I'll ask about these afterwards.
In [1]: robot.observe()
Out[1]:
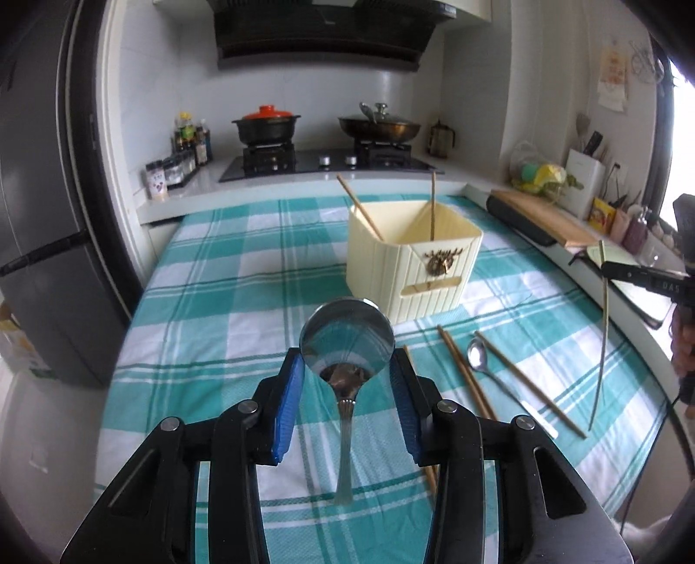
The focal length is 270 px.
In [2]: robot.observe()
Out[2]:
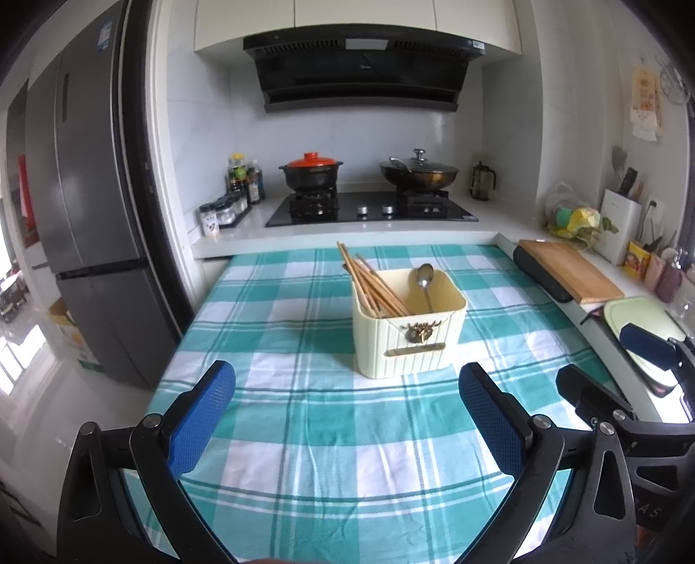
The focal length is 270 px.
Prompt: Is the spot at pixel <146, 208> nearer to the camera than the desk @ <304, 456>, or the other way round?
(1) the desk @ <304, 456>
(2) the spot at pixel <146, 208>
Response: 1

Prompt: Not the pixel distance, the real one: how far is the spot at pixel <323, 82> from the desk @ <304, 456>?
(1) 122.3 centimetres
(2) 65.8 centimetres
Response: 1

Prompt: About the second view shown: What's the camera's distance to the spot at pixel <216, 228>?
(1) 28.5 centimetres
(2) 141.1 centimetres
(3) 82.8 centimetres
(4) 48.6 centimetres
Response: 3

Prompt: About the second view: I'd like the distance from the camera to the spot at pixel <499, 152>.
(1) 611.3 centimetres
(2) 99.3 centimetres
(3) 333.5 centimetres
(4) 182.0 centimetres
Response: 2

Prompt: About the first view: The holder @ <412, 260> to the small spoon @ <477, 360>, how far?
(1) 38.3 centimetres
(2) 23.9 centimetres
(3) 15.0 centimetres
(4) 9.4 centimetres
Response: 3

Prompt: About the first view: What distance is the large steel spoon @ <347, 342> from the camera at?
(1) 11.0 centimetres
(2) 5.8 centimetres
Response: 1

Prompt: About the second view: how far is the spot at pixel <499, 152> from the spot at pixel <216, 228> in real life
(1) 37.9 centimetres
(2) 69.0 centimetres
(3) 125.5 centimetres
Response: 3

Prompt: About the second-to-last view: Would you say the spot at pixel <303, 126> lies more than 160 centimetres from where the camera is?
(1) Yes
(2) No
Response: 2

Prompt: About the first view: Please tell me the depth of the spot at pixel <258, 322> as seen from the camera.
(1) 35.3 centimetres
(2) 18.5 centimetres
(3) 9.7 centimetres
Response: 1

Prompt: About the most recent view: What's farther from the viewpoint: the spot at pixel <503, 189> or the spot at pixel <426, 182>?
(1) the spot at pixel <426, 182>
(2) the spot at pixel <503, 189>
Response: 2

